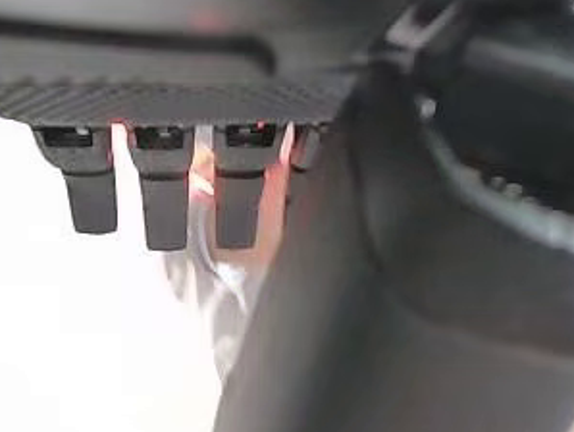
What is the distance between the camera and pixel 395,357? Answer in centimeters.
6.2 cm.
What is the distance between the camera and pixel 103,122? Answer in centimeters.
8.8 cm.
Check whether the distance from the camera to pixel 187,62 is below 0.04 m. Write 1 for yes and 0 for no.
0
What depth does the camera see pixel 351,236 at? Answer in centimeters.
6.4 cm.
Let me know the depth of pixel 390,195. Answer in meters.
0.060 m.
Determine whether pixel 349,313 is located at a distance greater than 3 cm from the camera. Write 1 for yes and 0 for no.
1
